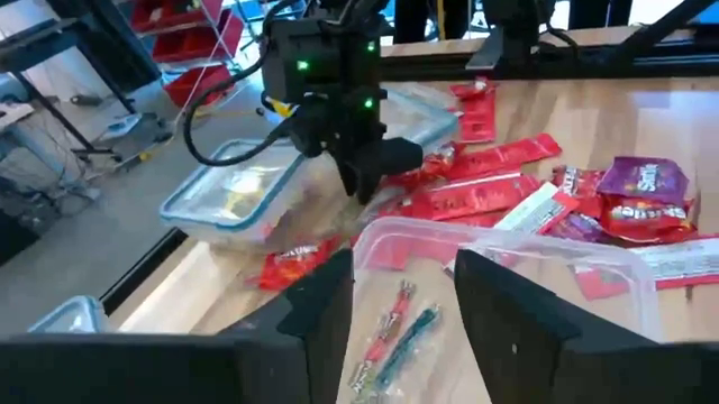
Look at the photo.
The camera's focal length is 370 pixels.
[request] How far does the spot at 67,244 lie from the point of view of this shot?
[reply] 2.27 m
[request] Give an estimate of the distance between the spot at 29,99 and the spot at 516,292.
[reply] 3.74 m
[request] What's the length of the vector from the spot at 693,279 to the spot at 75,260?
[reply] 2.69 m
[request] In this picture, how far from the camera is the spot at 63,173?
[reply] 2.76 m
